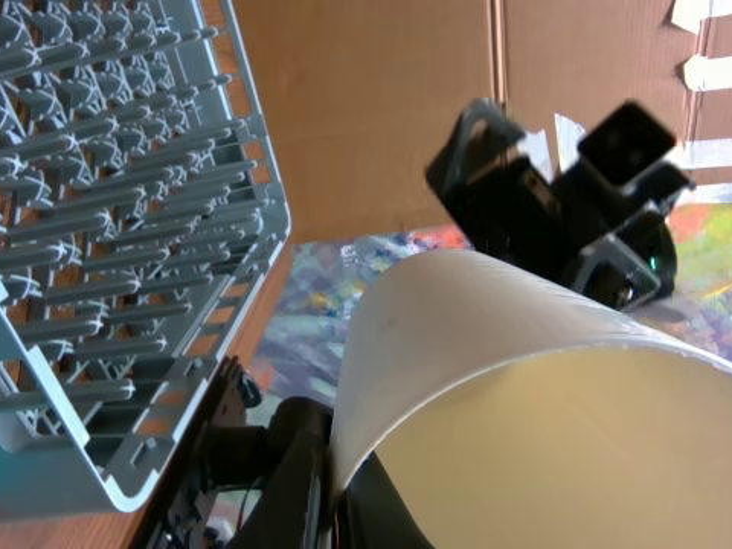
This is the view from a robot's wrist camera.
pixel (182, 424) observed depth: 0.370 metres
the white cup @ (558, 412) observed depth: 0.129 metres
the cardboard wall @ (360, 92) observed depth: 0.857 metres
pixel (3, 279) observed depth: 0.312 metres
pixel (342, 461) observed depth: 0.075 metres
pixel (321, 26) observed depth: 0.811 metres
